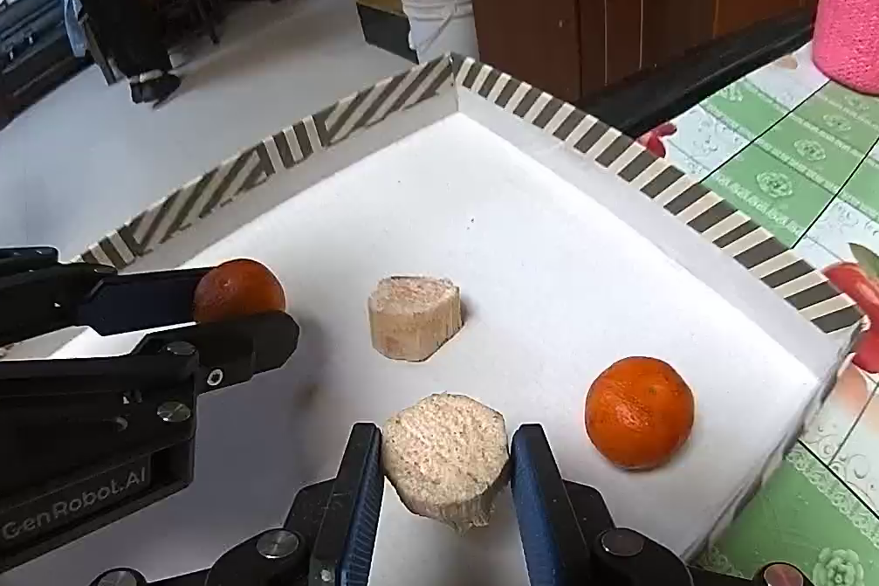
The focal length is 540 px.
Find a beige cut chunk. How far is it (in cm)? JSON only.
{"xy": [444, 447], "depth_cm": 11.3}
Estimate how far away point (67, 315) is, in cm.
13.8
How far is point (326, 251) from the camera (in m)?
0.23
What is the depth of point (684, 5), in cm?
109.9
